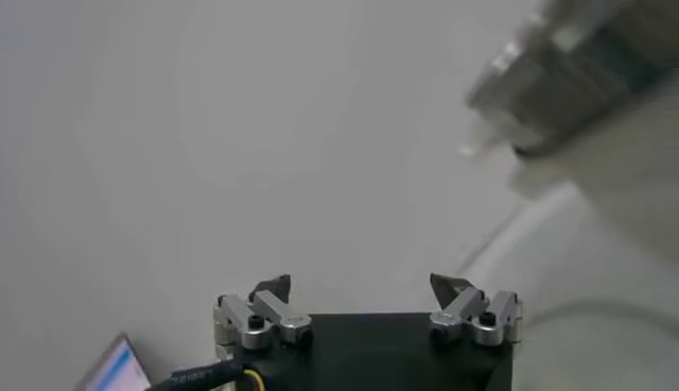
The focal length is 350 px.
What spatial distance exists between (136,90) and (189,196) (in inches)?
9.46

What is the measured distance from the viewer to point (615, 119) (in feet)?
0.730

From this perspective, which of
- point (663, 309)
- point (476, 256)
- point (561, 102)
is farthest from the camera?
point (476, 256)

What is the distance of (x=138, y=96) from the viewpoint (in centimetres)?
71.2

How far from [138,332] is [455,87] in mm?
838

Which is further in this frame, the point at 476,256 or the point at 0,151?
the point at 0,151

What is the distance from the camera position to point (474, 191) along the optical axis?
2.099 ft

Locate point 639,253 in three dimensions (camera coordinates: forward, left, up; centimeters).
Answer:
(33.0, -28.4, -5.2)

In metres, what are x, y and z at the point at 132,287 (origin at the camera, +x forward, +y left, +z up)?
(0.764, 0.466, -0.195)

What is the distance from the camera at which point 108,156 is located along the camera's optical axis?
2.418ft

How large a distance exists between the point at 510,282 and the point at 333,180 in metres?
0.350

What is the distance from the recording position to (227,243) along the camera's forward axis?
0.719 metres

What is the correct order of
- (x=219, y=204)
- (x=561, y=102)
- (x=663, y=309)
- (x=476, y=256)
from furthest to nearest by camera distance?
1. (x=219, y=204)
2. (x=476, y=256)
3. (x=663, y=309)
4. (x=561, y=102)

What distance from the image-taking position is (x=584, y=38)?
0.204 m

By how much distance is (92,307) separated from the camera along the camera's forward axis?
30.83 inches

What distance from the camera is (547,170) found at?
28.9cm

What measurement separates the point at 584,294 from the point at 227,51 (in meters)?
0.691

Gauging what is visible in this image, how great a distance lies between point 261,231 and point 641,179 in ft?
1.965

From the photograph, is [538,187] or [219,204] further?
[219,204]

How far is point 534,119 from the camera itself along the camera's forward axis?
26.7cm

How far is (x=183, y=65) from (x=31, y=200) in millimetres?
468

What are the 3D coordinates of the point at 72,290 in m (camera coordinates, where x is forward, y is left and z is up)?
(0.786, 0.616, -0.208)
